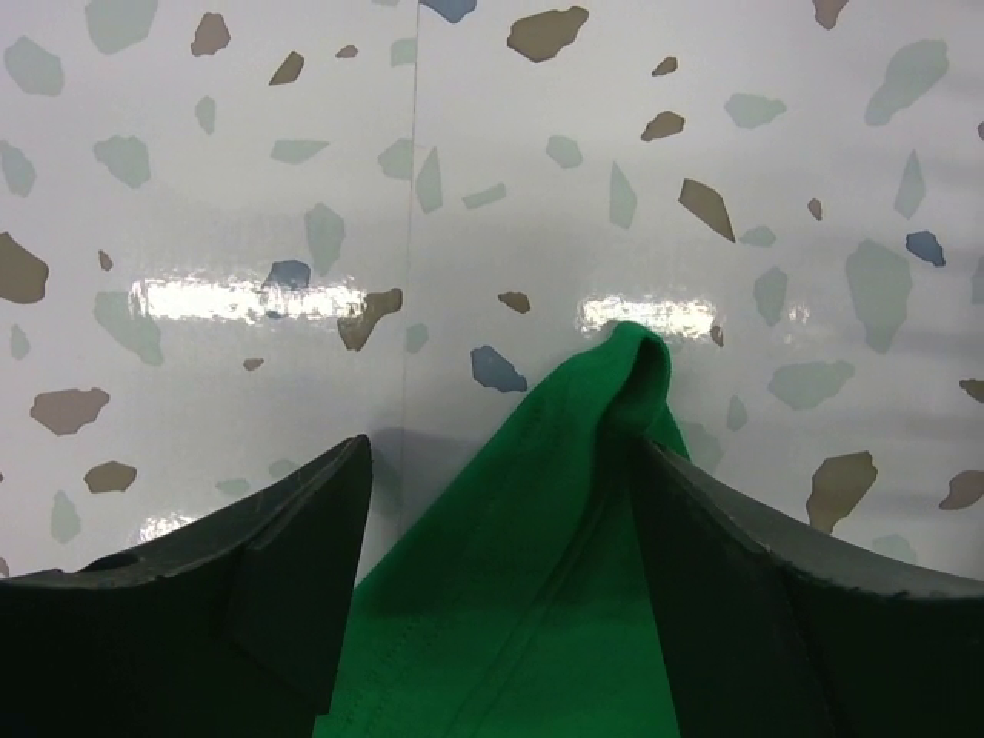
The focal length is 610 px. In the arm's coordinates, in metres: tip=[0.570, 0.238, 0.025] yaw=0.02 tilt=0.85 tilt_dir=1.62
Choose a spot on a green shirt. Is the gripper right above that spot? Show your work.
Green shirt: at (523, 585)
Spot straight below the gripper: (498, 451)
Offset right in the picture ≈ 0.006 m
Offset up in the picture ≈ -0.034 m
Picture right, in the arm's axes = (cos(yaw), sin(yaw)) = (cos(0.02), sin(0.02)) = (1.000, 0.020)
Picture up, in the arm's axes = (-sin(yaw), cos(yaw)) = (-0.020, 1.000)
Move = offset right × picture right + offset up × picture up = 0.006 × (1.000, 0.020) + (-0.034) × (-0.020, 1.000) = (0.007, -0.034) m
New position = tip + move = (0.570, 0.238) + (0.007, -0.034) = (0.577, 0.204) m
Length of the move = √(0.007² + (-0.034)²) = 0.035 m
Lined up (within 0.02 m)? 0.035 ≥ 0.02, so no
